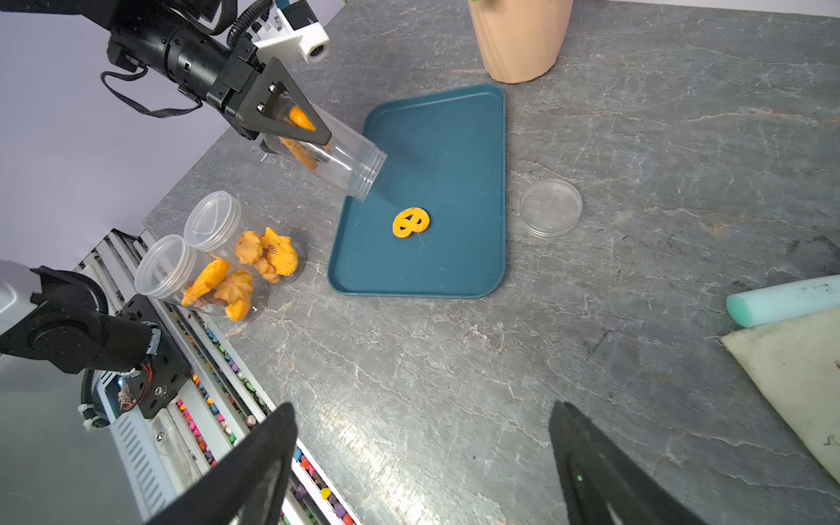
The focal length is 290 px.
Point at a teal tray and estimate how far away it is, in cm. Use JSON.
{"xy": [439, 134], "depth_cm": 43.4}
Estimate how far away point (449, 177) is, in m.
0.396
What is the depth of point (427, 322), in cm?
32.6
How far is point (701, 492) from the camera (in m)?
0.216
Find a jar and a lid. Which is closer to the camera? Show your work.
Jar: pixel (173, 263), depth ≈ 30.2 cm
Lid: pixel (549, 203), depth ≈ 33.9 cm
Comparison: 30.2 < 33.9
Closer: jar
